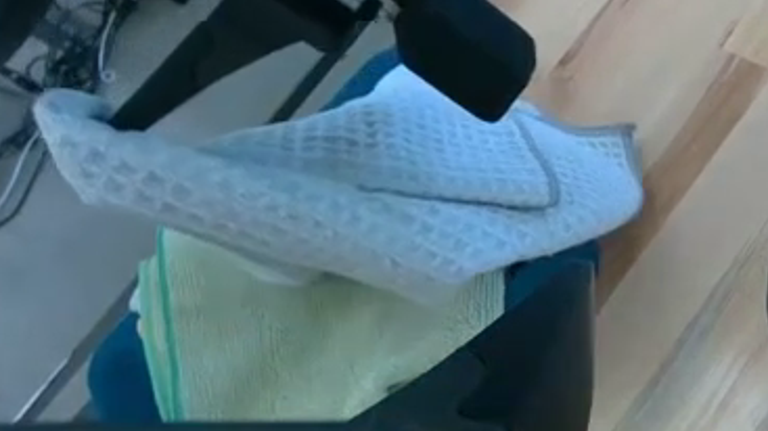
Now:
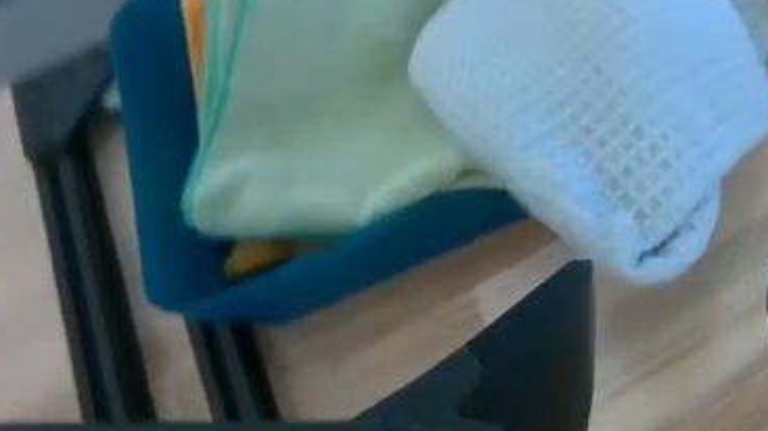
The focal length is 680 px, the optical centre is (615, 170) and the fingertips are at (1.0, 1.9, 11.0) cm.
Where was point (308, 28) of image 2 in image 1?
[234, 310]
